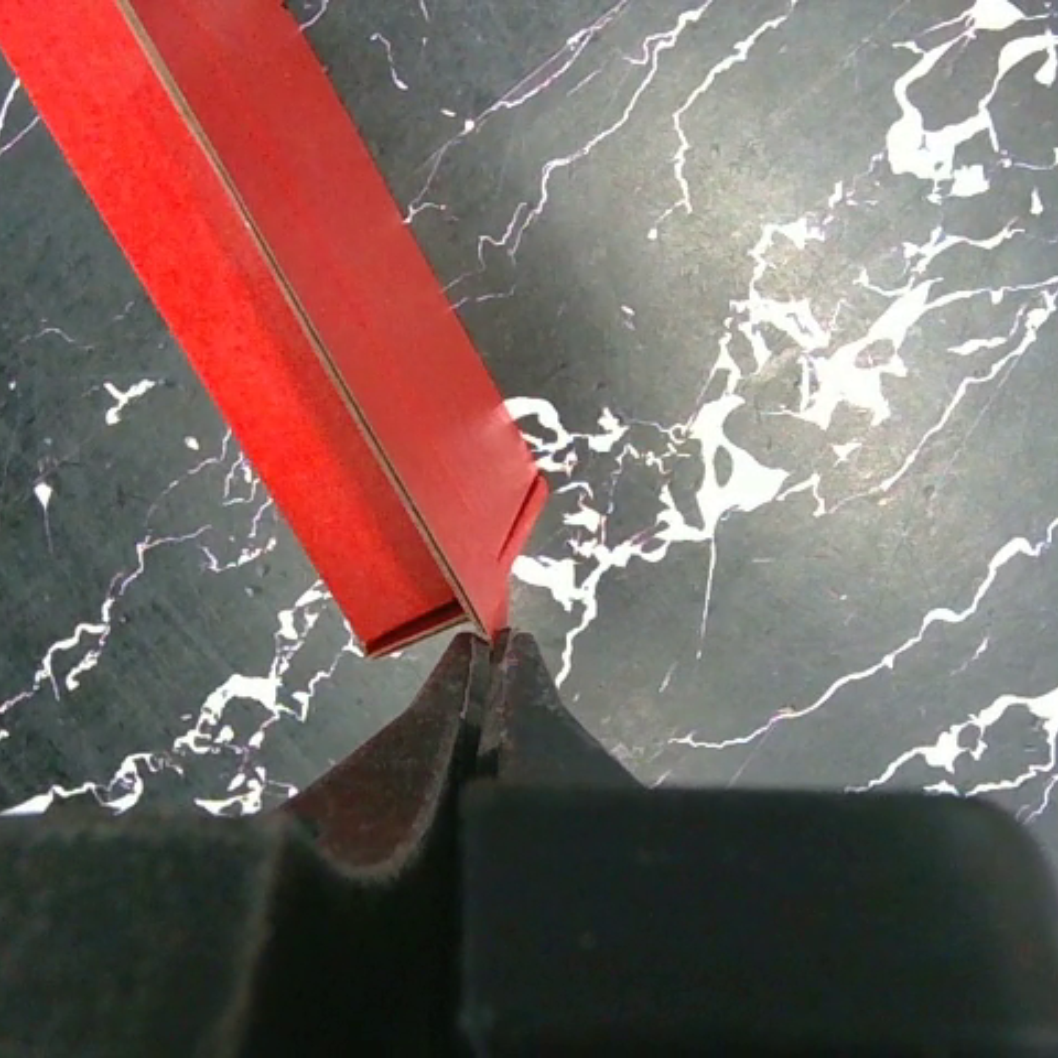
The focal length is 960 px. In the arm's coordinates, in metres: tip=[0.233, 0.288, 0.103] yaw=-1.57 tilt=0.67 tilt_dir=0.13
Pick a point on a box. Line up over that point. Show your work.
Box: pixel (186, 100)
Spot straight below the gripper: (541, 535)
Error right in the image ~ -0.042 m
Error up in the image ~ 0.080 m
Image right, in the arm's axes = (cos(yaw), sin(yaw)) = (cos(-1.57), sin(-1.57)) = (0.001, -1.000)
Image up, in the arm's axes = (-sin(yaw), cos(yaw)) = (1.000, 0.001)
Move = error right * image right + error up * image up = -0.042 * (0.001, -1.000) + 0.080 * (1.000, 0.001) = (0.080, 0.042) m
Target = tip + move = (0.233, 0.288) + (0.080, 0.042) = (0.313, 0.330) m
Length of the move = sqrt(0.080**2 + 0.042**2) = 0.090 m
Lined up before the move (within 0.02 m)? 0.090 >= 0.02, so no
